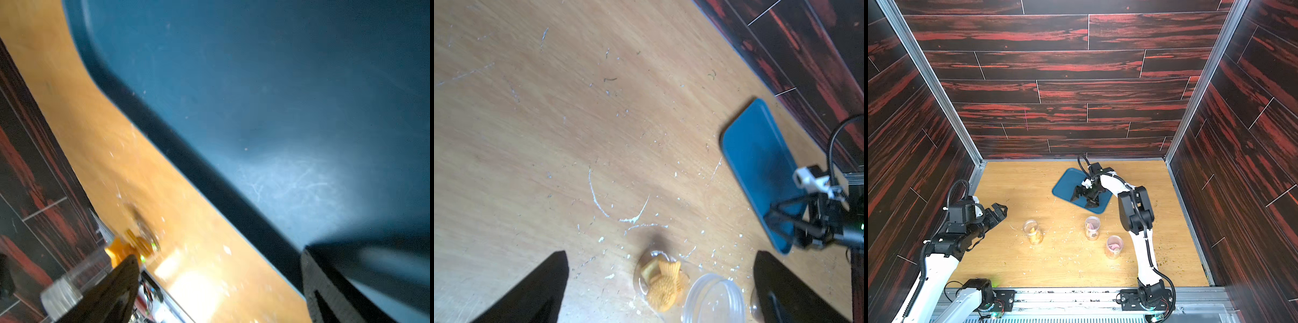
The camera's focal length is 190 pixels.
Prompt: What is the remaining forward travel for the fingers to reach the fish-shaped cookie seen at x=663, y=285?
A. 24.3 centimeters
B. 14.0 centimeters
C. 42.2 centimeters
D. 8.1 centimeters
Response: D.

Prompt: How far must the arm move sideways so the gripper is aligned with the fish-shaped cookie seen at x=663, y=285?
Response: 0.6 centimeters right

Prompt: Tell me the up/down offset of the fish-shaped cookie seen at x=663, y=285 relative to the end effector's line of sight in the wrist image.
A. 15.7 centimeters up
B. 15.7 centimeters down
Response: B.

